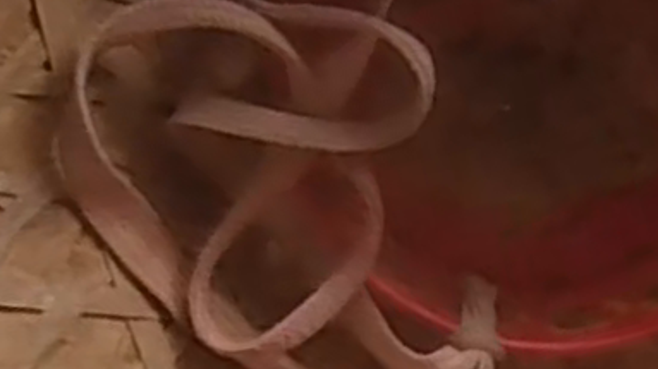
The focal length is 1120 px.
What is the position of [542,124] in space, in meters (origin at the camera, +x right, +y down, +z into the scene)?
(0.084, -0.024, 0.435)

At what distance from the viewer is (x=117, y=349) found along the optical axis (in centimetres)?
35.1

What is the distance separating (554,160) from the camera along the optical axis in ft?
1.41

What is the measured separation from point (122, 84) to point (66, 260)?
0.184 feet

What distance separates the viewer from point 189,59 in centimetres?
36.7

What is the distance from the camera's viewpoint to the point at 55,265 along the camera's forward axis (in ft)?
1.13

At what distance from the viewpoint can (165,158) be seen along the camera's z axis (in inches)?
14.33

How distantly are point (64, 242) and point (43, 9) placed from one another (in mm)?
70

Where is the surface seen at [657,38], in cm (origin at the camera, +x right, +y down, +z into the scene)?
(12.5, -5.5, 41.6)

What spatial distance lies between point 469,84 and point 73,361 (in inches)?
7.21

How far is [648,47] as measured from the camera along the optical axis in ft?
1.37

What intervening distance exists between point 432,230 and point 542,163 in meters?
0.06

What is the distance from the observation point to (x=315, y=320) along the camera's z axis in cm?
35.1

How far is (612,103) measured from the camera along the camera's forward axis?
428 mm

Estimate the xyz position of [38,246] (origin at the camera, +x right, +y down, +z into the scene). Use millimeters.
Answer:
(-86, 18, 343)

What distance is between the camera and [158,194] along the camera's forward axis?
0.36 metres

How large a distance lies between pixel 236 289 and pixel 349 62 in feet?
0.30
